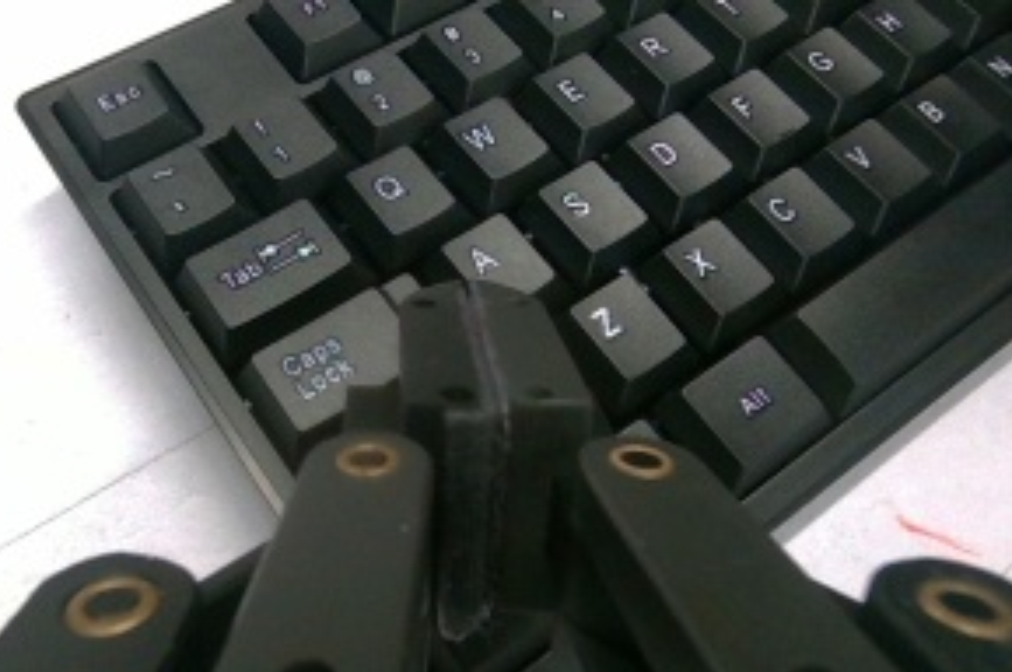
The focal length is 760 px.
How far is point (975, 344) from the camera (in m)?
0.120
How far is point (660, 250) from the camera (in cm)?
12.1
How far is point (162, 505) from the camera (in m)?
0.119
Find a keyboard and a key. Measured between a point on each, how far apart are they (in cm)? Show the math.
Keyboard: pixel (793, 190), depth ≈ 12.3 cm
Key: pixel (124, 113), depth ≈ 12.2 cm
Difference across the image ≈ 10.9 cm
Depth difference = 12.3 - 12.2 = 0.1 cm
Total distance = sqrt(difference across the image^2 + depth difference^2) = sqrt(10.9^2 + 0.1^2) = 10.9 cm
